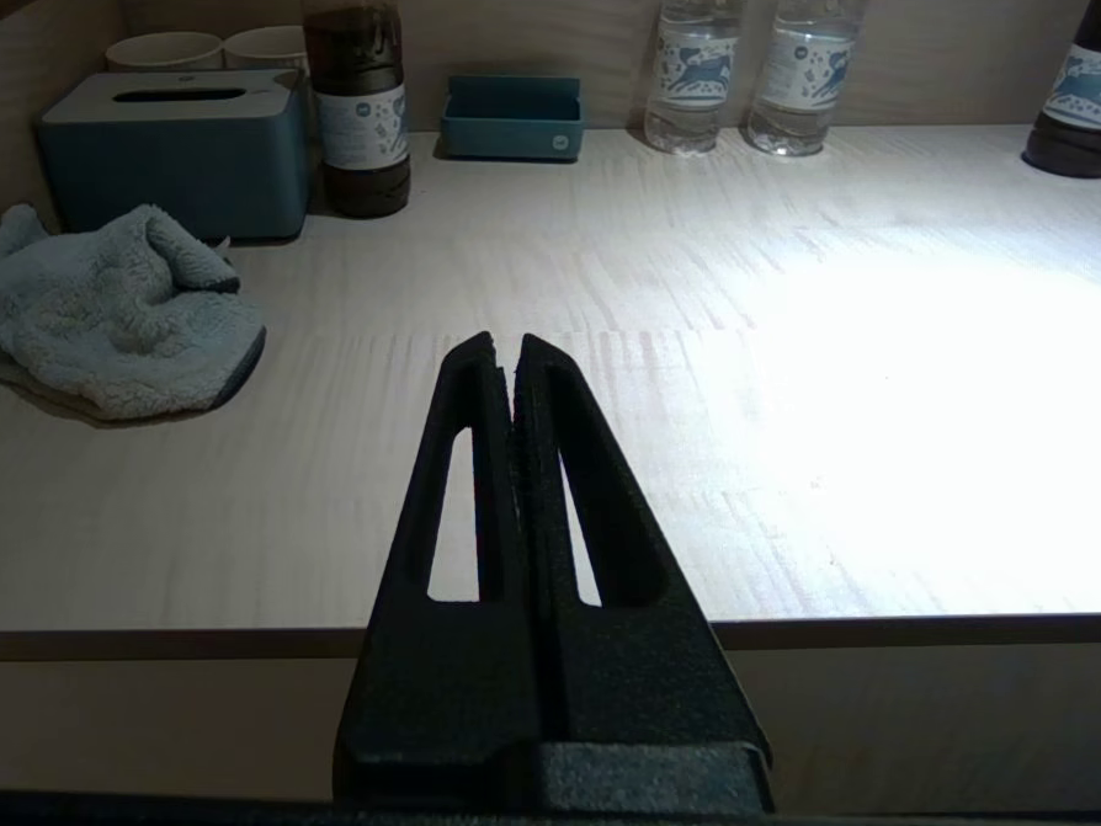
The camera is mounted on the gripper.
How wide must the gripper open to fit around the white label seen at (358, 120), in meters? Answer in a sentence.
Width-wise, the white label seen at (358, 120) comes in at 0.058 meters.
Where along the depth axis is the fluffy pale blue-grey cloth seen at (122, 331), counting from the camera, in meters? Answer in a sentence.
From the viewpoint of this photo, the fluffy pale blue-grey cloth seen at (122, 331) is 0.430 meters away.
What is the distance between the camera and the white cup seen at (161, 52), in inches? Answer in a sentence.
The white cup seen at (161, 52) has a depth from the camera of 24.4 inches.
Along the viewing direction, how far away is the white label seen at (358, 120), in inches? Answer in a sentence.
The z-distance from the camera to the white label seen at (358, 120) is 21.0 inches.
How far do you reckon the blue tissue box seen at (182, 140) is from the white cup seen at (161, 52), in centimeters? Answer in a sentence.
The estimated distance from the white cup seen at (161, 52) to the blue tissue box seen at (182, 140) is 16.8 centimeters.
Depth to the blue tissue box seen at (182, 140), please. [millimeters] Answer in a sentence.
The distance between the lens and the blue tissue box seen at (182, 140) is 503 millimeters.
